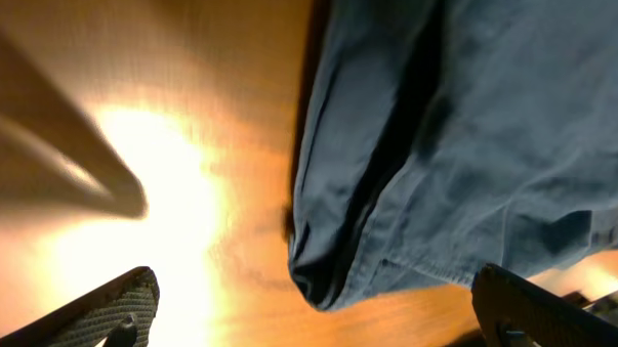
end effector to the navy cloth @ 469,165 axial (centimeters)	8
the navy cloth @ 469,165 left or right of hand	right
